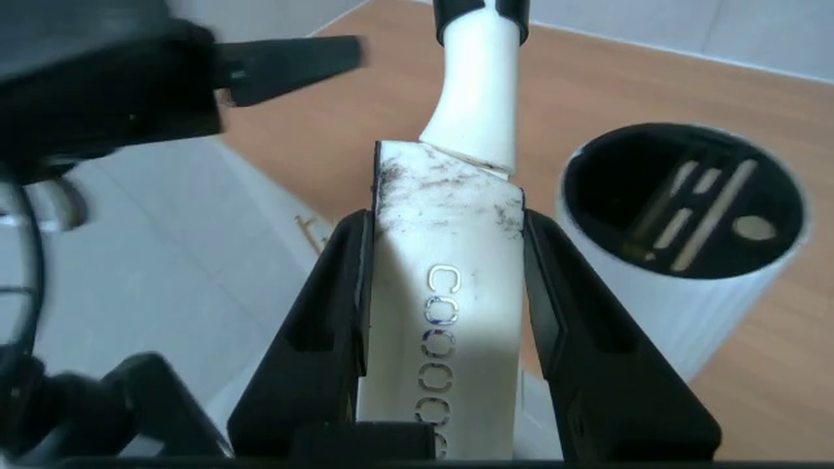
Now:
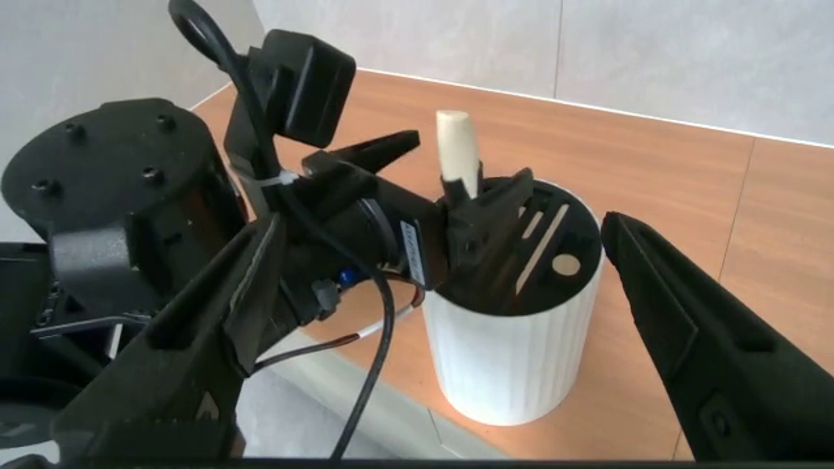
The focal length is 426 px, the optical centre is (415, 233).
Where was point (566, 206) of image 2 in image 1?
[752, 162]
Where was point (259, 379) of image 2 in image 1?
hidden
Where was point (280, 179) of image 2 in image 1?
moved
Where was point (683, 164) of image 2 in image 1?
out of view
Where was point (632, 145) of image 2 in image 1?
[805, 110]
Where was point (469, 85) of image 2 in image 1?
[599, 34]
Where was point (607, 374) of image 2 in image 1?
[762, 367]
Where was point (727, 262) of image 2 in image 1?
out of view
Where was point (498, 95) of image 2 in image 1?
[632, 47]
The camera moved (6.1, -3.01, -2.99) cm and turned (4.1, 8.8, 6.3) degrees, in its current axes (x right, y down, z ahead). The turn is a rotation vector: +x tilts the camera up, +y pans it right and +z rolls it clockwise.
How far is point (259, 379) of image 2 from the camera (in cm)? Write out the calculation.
In image 1: hidden, so can't triangulate
Depth by eye ≈ 139.4 cm
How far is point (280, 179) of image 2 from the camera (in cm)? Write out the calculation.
In image 1: it moved, so can't triangulate
Depth by eye ≈ 21.2 cm
